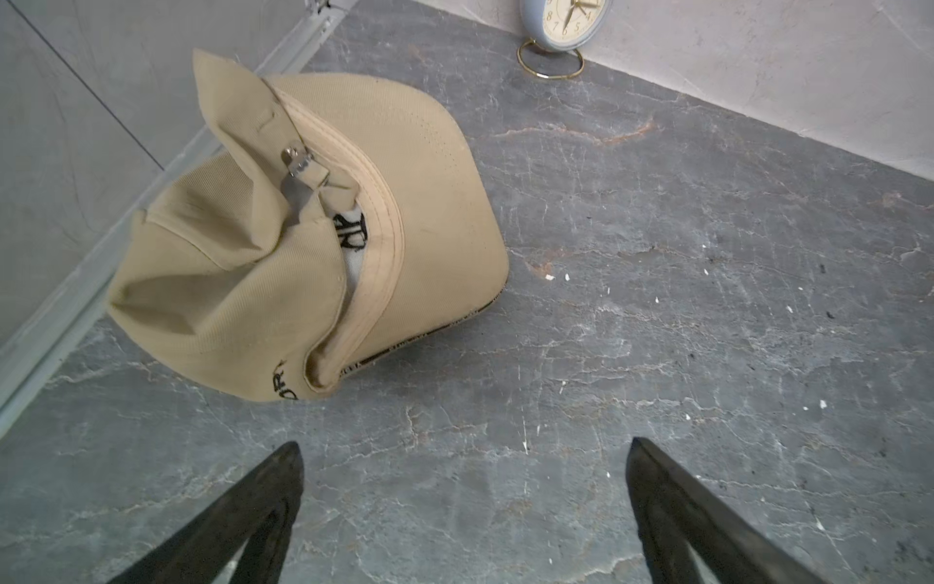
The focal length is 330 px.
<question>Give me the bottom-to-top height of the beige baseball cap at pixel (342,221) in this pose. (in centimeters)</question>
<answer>7.8 cm.</answer>
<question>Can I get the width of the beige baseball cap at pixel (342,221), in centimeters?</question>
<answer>19.7 cm.</answer>
